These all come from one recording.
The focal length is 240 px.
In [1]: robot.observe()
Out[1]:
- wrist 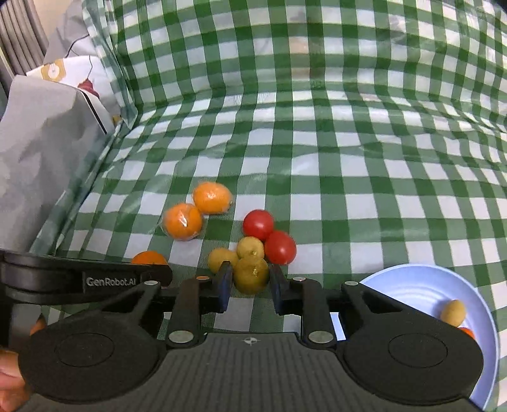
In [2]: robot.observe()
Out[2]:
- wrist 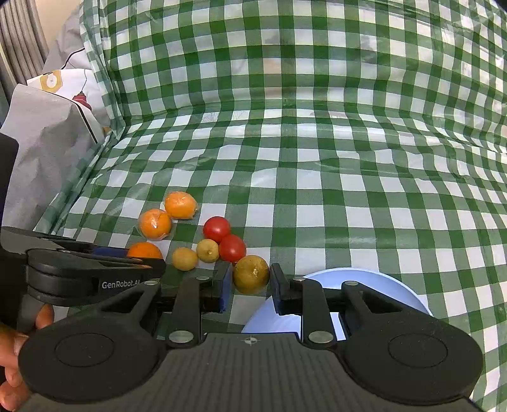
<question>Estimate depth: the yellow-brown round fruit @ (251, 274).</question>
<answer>About 13.7 cm.</answer>
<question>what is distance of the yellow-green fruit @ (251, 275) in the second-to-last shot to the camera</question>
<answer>About 13.4 cm.</answer>
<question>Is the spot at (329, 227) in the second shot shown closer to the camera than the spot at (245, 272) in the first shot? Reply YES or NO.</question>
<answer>NO.</answer>
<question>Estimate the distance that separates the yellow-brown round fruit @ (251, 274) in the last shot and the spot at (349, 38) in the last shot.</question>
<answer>About 43.1 cm.</answer>
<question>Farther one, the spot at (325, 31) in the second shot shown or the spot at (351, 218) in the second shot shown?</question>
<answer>The spot at (325, 31) in the second shot shown.</answer>
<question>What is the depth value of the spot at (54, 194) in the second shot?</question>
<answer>About 30.2 cm.</answer>
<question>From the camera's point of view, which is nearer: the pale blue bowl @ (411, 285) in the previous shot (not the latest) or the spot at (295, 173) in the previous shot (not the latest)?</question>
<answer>The pale blue bowl @ (411, 285) in the previous shot (not the latest).</answer>
